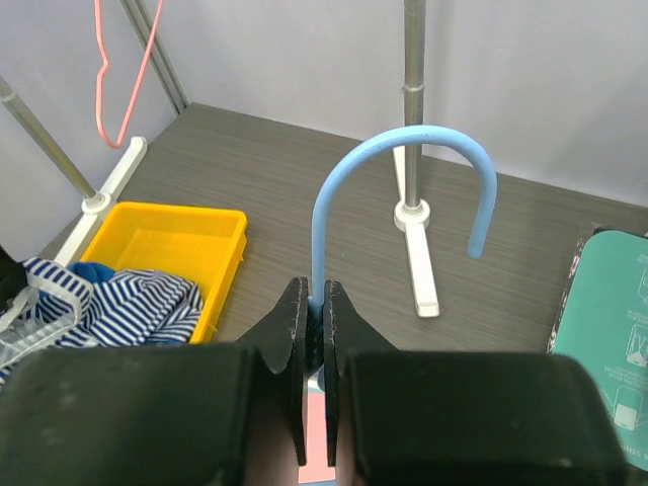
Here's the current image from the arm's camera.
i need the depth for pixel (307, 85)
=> 76.2cm
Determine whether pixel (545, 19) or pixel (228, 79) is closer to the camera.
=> pixel (545, 19)
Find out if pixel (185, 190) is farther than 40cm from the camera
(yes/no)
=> yes
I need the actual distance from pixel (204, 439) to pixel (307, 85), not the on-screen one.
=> 79.5cm
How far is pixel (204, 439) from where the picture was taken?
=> 3.5cm
